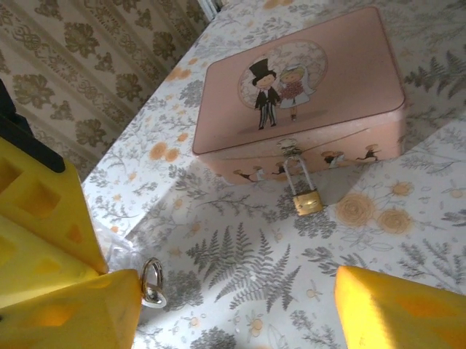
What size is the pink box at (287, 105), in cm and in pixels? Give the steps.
Real size ≈ 23.6 cm
Opposite edges: (197, 128), (399, 77)
Apparent size = sqrt((399 - 197)^2 + (128 - 77)^2) = 208 px
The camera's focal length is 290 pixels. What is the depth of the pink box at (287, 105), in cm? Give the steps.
Depth = focal length * real size / apparent size = 290 * 23.6 / 208 = 32.9 cm
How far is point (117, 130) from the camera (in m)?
0.699
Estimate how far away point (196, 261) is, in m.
0.378
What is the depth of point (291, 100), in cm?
32.8
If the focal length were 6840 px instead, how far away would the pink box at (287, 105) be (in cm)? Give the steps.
Depth = focal length * real size / apparent size = 6840 * 23.6 / 208 = 776.1 cm
